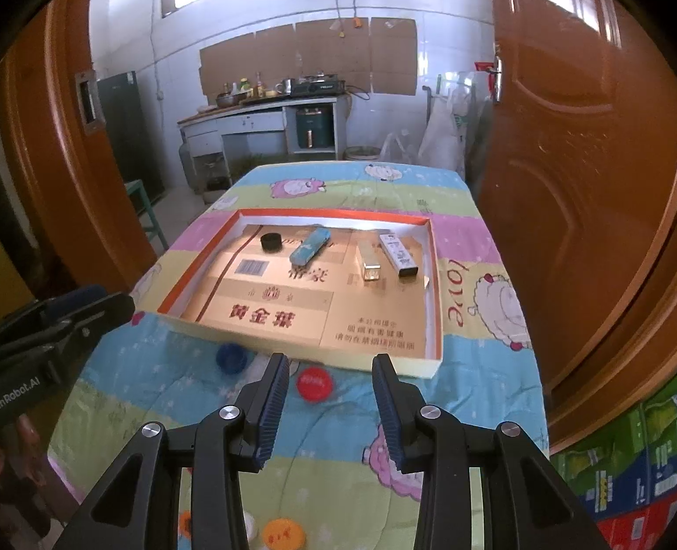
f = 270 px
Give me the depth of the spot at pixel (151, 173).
Estimated at 2.20 m.
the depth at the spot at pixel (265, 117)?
The spot at pixel (265, 117) sits about 1.49 m away.
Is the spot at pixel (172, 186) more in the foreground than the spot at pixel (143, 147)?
No.
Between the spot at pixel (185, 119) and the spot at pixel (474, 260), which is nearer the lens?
The nearer one is the spot at pixel (474, 260).
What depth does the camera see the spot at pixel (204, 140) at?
1.65 m or so.
